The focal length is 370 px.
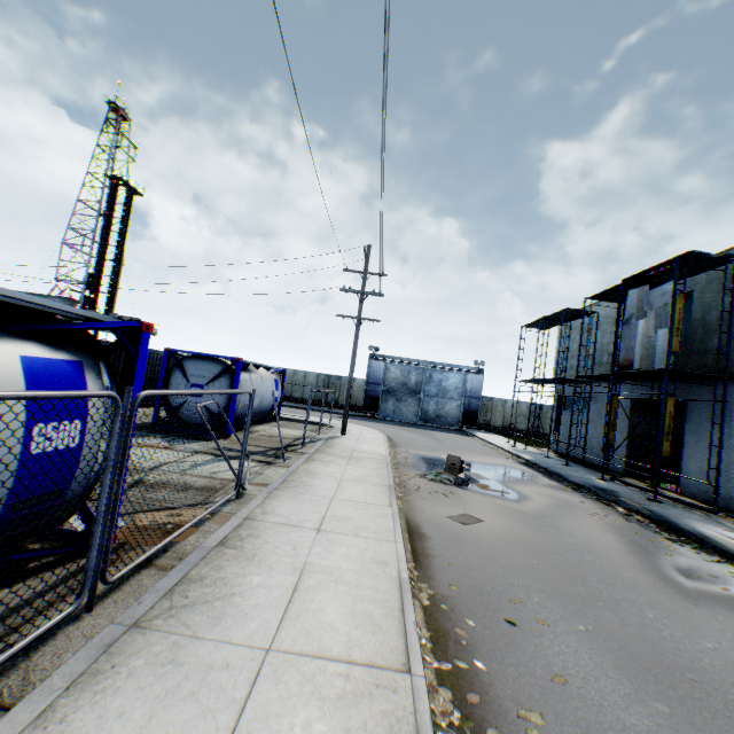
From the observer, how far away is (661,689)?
392cm

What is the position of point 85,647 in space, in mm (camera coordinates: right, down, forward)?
(-2427, 2418, 3164)

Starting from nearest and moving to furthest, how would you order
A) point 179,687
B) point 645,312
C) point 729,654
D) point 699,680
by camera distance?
point 179,687 → point 699,680 → point 729,654 → point 645,312

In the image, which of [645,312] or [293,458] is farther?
[645,312]

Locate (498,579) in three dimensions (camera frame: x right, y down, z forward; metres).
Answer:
(2.11, 3.42, 5.89)

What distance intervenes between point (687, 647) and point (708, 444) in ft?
38.0

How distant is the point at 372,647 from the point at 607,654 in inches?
118

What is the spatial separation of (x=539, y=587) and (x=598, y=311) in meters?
22.0

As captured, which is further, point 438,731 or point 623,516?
point 623,516

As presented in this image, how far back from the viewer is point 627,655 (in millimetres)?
4426

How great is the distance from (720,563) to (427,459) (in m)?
9.68

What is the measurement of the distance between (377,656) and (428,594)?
1.79 metres

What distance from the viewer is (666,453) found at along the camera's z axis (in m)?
13.1

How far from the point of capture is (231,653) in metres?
3.33

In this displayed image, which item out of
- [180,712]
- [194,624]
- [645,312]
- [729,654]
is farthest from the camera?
[645,312]

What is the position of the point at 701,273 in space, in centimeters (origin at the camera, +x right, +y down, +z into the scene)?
(1427, -399, 1566)

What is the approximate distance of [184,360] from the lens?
14.0 meters

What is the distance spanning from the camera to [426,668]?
3.69 meters

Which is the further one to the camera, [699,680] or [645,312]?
[645,312]

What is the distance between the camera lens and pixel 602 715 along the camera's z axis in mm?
3473

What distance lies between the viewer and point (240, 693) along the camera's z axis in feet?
9.61

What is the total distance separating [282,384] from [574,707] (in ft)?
59.7

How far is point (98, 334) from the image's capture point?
16.9 feet
